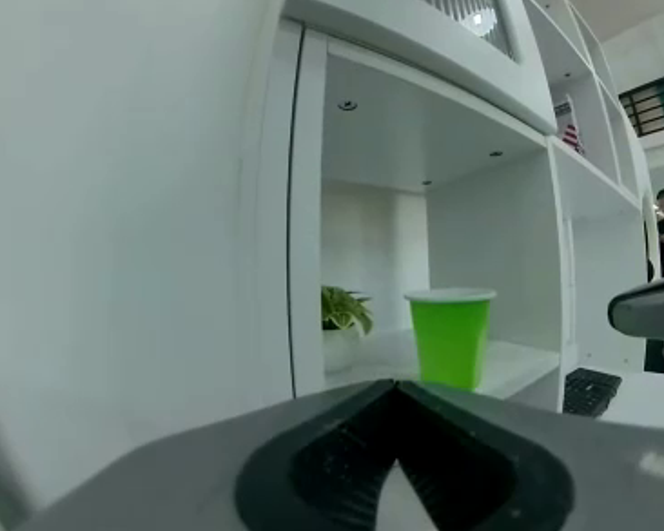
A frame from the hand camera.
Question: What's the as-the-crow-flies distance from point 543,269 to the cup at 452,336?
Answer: approx 0.160 metres

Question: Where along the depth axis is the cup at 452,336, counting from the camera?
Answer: Approximately 0.173 metres.

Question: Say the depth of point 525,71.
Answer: Somewhere near 0.193 metres.

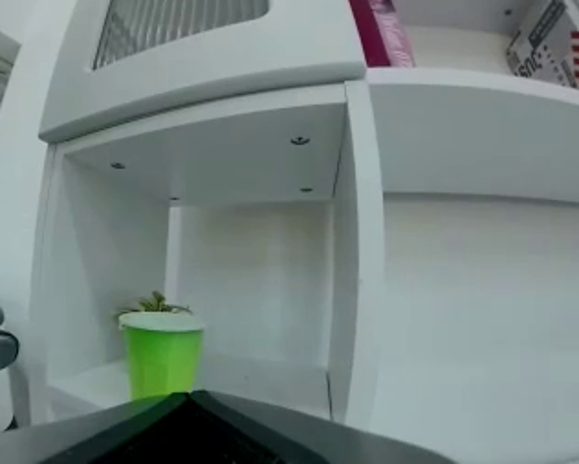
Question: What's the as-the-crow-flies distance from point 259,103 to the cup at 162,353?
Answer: approx 0.190 metres

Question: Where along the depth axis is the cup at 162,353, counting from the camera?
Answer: Approximately 0.170 metres.

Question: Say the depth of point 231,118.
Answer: Somewhere near 0.192 metres.

